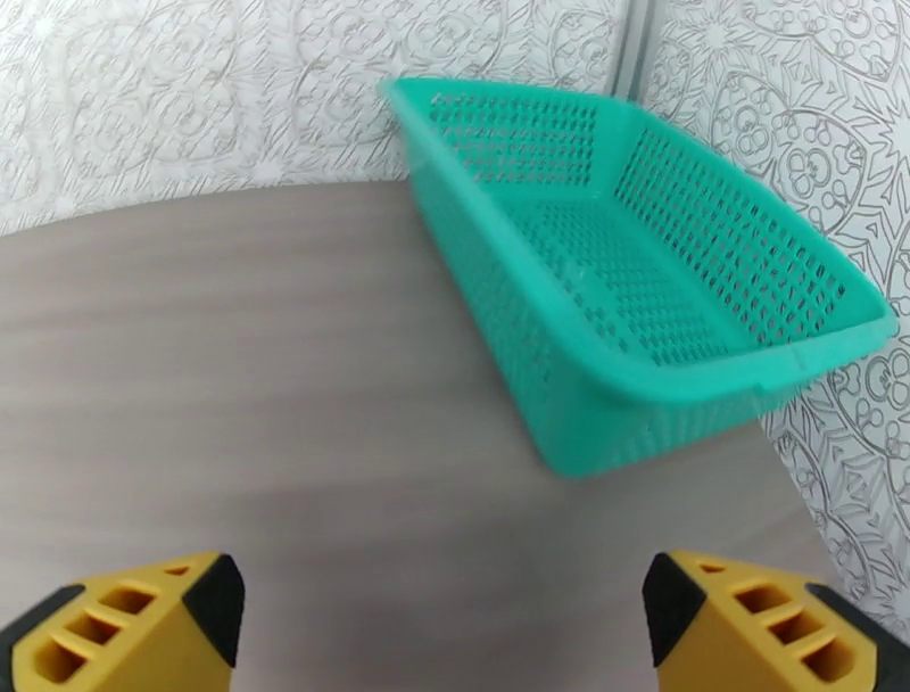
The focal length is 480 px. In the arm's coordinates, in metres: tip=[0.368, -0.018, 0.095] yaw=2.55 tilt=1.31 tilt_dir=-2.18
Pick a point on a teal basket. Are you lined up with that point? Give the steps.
Teal basket: pixel (512, 331)
Where the gripper would land if lowered straight down: (439, 658)
Error right in the picture ≈ 0.027 m
Error up in the picture ≈ 0.132 m
Picture right, in the arm's axes = (cos(yaw), sin(yaw)) = (cos(2.55), sin(2.55)) = (-0.830, 0.558)
Picture up, in the arm's axes = (-sin(yaw), cos(yaw)) = (-0.558, -0.830)
Move = error right · picture right + error up · picture up = 0.027 · (-0.830, 0.558) + 0.132 · (-0.558, -0.830) = (-0.096, -0.094) m
Target = tip + move = (0.368, -0.018) + (-0.096, -0.094) = (0.272, -0.112) m
Length of the move = √((-0.096)² + (-0.094)²) = 0.134 m
Lined up (within 0.02 m)? 0.134 ≥ 0.02, so no
